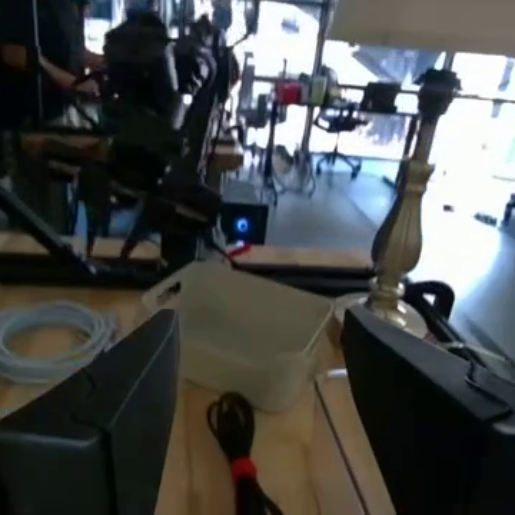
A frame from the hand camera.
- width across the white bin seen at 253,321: 0.197 meters.
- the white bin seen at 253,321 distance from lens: 0.598 meters.
